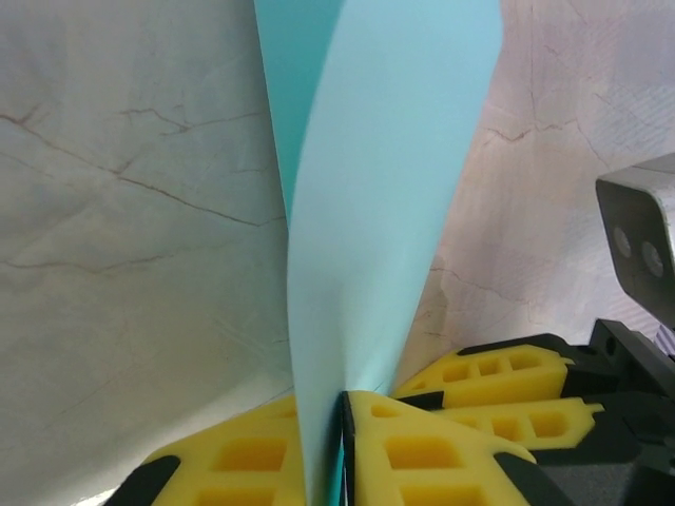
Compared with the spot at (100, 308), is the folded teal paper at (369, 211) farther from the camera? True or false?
True
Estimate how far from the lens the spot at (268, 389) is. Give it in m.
0.109
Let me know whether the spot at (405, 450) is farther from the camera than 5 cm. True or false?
True
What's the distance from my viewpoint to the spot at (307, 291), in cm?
10.0
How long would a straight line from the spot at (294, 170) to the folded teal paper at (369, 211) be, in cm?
2.6
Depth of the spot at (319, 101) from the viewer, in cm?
8.8
